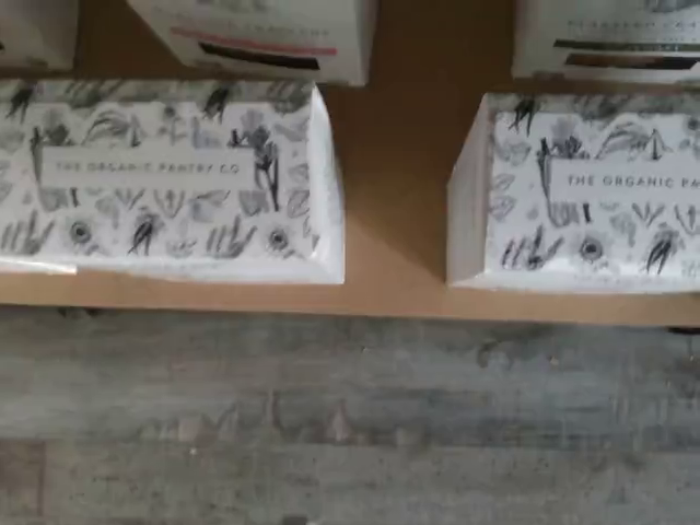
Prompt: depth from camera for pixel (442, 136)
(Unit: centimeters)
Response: 41.7 centimeters.

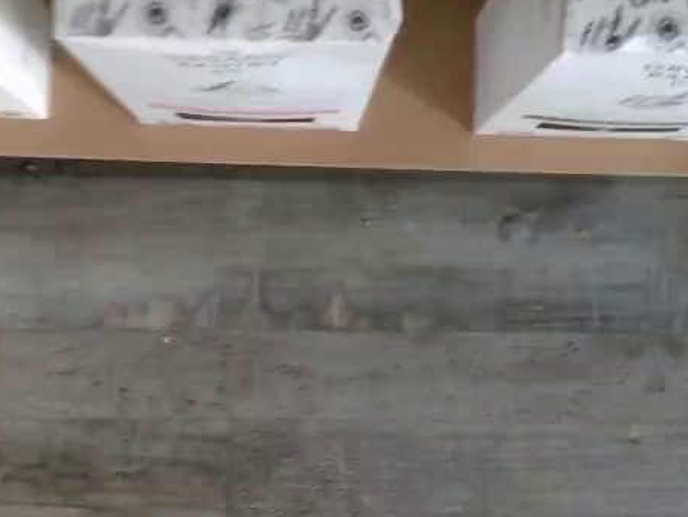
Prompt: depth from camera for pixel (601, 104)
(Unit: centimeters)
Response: 40.8 centimeters.

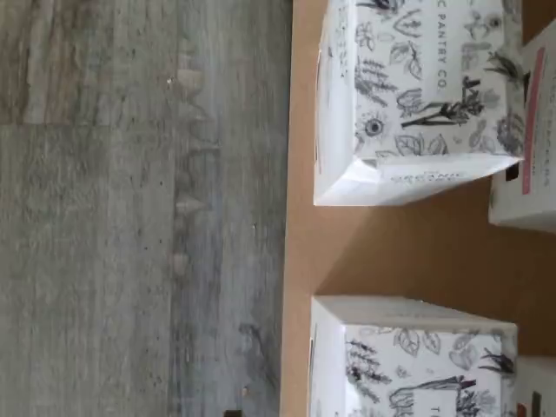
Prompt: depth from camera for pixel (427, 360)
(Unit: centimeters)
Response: 18.5 centimeters.

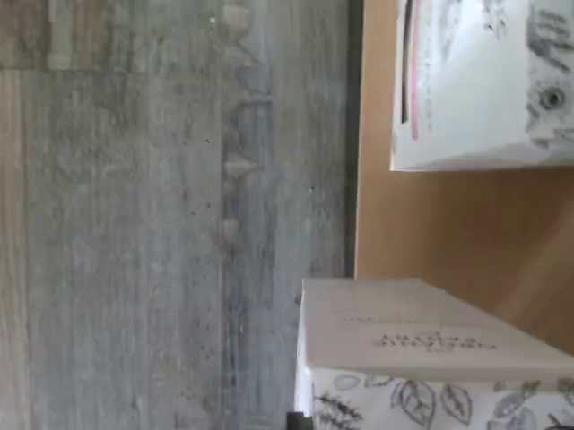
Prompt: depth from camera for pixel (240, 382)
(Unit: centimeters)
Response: 42.2 centimeters.

